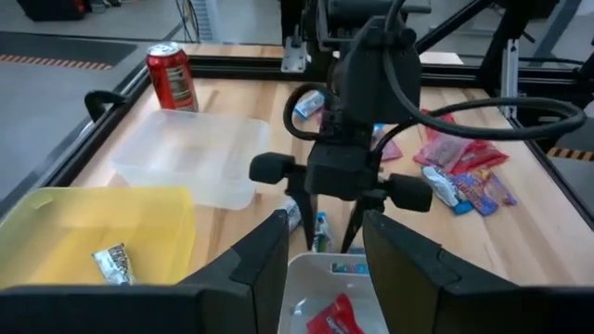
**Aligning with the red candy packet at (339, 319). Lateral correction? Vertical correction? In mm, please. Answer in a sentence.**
29 mm right and 186 mm down should do it.

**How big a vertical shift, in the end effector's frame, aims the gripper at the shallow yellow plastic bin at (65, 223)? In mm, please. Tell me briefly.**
Target offset 133 mm down.

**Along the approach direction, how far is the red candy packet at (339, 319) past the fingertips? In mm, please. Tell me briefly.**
About 132 mm along the axis.

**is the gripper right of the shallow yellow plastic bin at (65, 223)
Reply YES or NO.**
YES

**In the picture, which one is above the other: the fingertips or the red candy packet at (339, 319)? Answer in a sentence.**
The fingertips appear above the red candy packet at (339, 319) in the picture.

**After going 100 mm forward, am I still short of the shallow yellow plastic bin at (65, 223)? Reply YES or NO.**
YES

